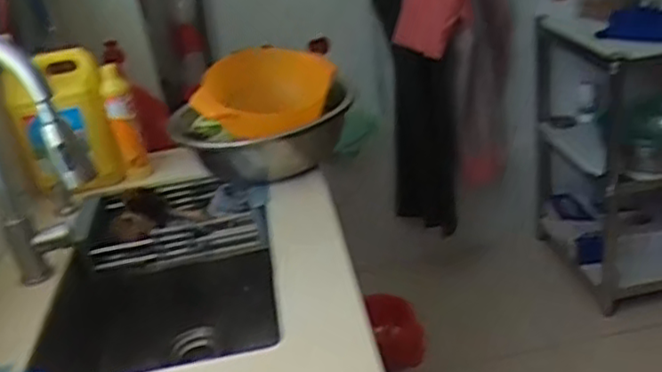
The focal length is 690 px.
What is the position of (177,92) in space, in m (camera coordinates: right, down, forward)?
(-0.409, -0.250, 1.837)

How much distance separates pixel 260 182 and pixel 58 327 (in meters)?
0.441

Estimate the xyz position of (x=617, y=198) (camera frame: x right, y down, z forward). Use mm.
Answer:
(929, 39, 2229)

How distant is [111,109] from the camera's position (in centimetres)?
129.1

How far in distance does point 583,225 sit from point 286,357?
6.009 feet

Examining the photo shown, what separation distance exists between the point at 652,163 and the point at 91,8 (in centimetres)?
163.7

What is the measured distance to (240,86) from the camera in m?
1.366

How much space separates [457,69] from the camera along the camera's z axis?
5.519 feet

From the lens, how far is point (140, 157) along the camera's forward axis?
1.335 metres

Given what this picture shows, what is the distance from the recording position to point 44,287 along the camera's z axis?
109.9 centimetres

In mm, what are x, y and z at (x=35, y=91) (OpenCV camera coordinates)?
(-374, -120, 870)

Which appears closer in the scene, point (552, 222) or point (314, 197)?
point (314, 197)

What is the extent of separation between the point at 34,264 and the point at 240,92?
51.1 centimetres

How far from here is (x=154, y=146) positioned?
5.848 ft

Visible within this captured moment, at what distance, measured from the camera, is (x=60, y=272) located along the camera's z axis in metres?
1.107

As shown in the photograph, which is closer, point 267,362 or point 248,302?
point 267,362

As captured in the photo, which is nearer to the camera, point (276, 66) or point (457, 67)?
point (276, 66)

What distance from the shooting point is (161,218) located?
4.420ft

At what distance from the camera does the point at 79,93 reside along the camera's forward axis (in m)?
1.278

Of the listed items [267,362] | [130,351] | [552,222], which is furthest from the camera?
[552,222]

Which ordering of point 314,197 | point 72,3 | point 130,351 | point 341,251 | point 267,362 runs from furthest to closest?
point 72,3
point 130,351
point 314,197
point 341,251
point 267,362

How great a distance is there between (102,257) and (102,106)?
0.282 m
